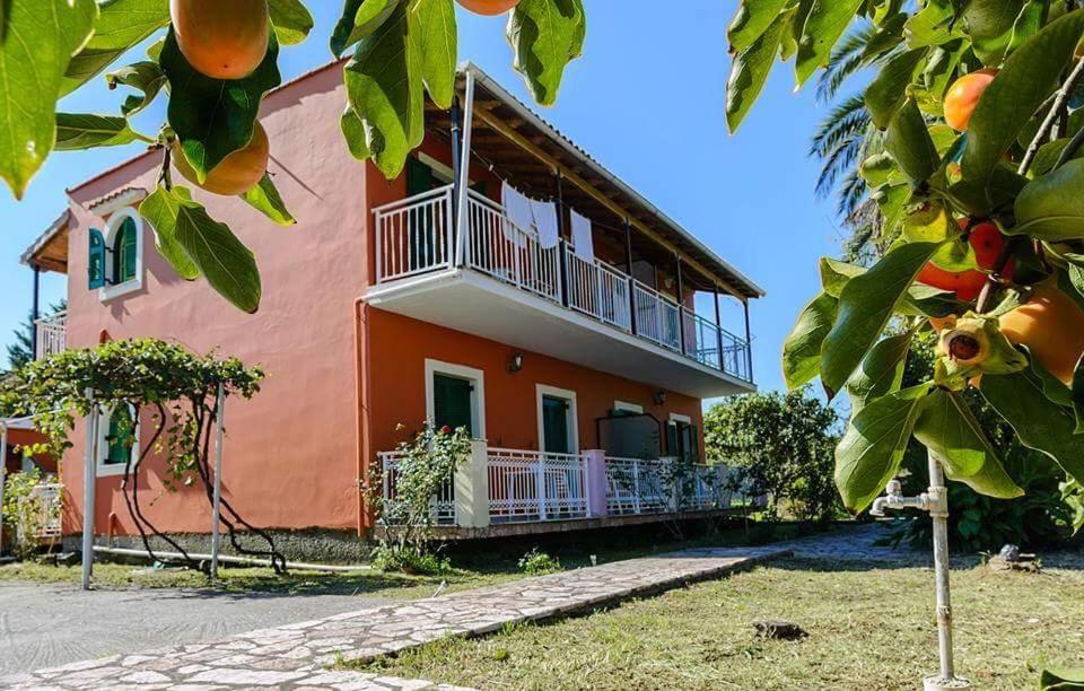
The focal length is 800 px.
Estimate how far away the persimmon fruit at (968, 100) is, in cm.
97.8
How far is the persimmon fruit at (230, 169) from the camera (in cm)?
78.1
